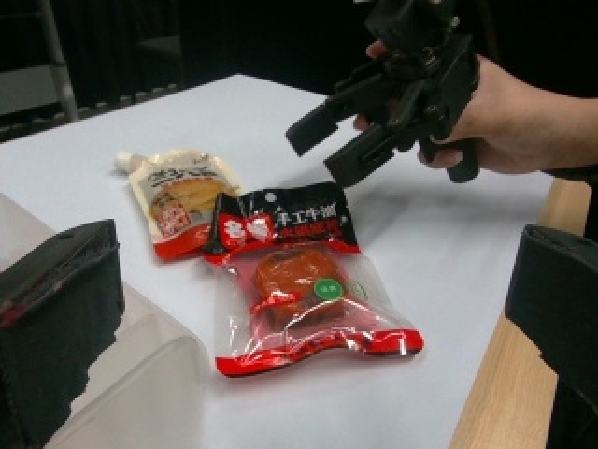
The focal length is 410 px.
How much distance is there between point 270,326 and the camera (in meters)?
0.23

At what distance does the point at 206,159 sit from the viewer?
15.70 inches

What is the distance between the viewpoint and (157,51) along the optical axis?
1.70 meters

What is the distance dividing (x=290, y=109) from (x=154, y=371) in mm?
498

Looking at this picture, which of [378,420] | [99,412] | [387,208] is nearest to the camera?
[99,412]

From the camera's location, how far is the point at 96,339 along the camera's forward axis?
7.6cm

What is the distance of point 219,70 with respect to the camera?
5.139 feet

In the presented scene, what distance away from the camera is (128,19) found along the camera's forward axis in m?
2.21

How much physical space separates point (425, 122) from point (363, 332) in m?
0.13

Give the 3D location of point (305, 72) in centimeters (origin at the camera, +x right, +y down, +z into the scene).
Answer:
(2.0, -50.7, 135.5)

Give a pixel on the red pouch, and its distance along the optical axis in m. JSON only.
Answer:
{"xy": [301, 281], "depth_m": 0.244}

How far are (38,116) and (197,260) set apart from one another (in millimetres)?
2214

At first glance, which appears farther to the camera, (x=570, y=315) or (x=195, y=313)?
(x=195, y=313)

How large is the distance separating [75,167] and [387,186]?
310mm

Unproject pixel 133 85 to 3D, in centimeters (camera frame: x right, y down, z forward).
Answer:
(-100.4, -84.5, 240.4)

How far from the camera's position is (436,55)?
269mm

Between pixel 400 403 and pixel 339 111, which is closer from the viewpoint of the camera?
pixel 400 403

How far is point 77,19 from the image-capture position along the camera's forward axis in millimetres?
1999
